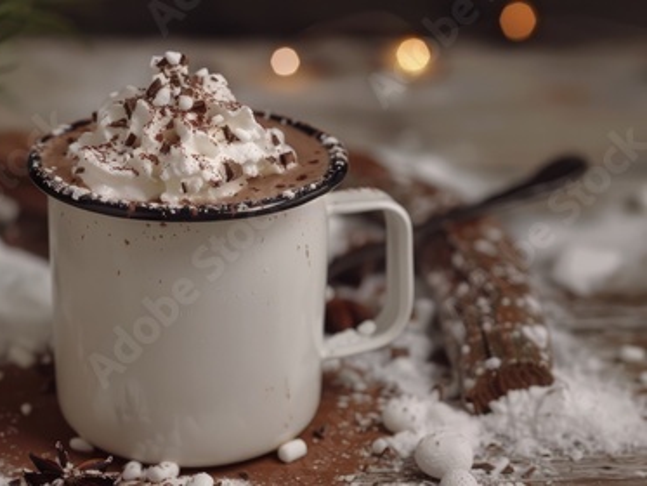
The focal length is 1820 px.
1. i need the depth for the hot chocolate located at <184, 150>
around 496 millimetres
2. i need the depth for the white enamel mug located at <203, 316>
around 505 millimetres
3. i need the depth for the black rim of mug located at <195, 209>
around 486 millimetres
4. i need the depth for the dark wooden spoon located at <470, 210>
around 625 millimetres
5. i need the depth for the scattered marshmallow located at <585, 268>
around 632 millimetres
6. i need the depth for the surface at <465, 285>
around 591 millimetres
